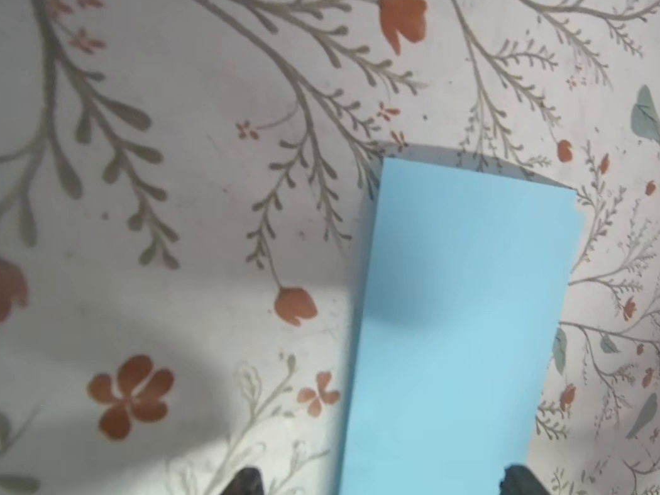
distance from camera to the blue paper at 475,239? (in cm)
Answer:
13.2
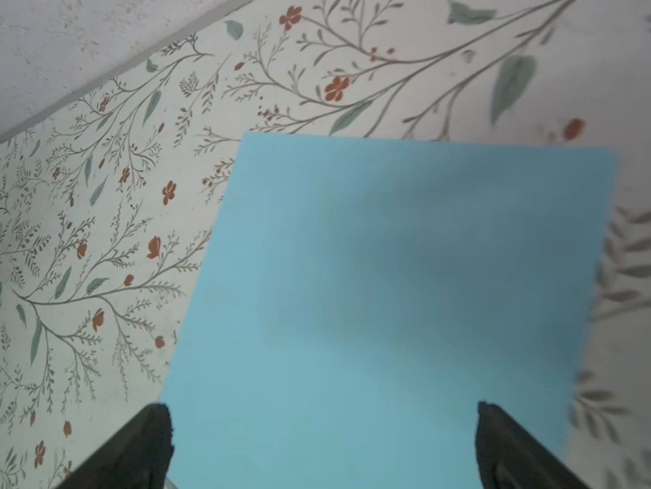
distance from camera to the blue paper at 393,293? (in cm)
Answer:
15.2
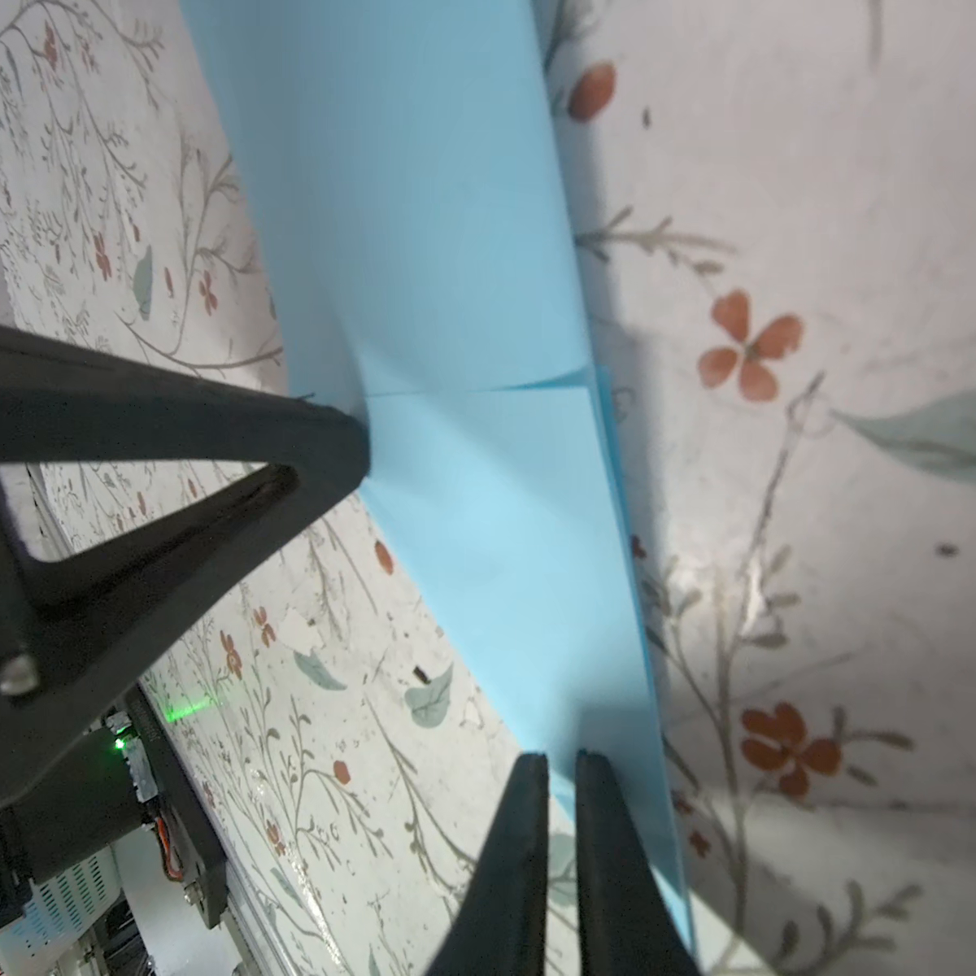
distance from camera to the blue paper at 381,103? (in cm)
Answer:
9.4
